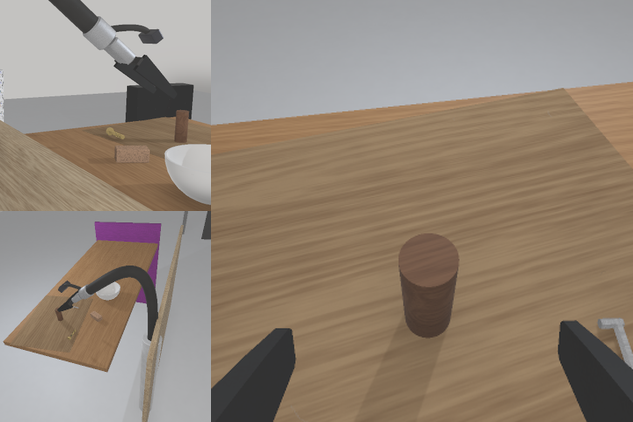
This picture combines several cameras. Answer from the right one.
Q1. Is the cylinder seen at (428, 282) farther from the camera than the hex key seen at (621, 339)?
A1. No.

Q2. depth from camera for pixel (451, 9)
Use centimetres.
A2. Pixel (451, 9) sits about 184.3 cm away.

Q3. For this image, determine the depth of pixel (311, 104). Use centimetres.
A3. Pixel (311, 104) sits about 140.3 cm away.

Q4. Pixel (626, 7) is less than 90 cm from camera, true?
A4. No.

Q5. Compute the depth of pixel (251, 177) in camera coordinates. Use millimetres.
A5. It's roughly 301 mm from the lens.

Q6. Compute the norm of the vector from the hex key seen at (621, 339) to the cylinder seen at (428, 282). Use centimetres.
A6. roughly 13.3 cm

